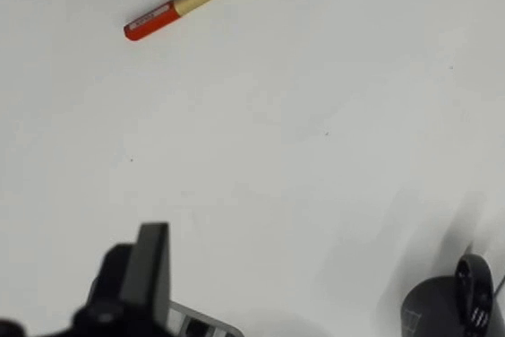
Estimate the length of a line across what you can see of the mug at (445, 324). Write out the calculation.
Actual span: about 7.8 cm
Edge pixels: (401, 328), (502, 320)
Span in pixels = sqrt((502 - 401)^2 + (328 - 320)^2) = 101 px
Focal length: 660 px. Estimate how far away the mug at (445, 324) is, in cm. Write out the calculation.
Depth = focal length * actual span / span in pixels = 660 * 7.8 / 101 = 51.0 cm
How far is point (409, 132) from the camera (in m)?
0.530
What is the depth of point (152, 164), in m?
0.592
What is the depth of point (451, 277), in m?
0.565
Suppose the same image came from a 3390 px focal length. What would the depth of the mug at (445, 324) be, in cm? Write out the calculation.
Depth = focal length * actual span / span in pixels = 3390 * 7.8 / 101 = 261.8 cm
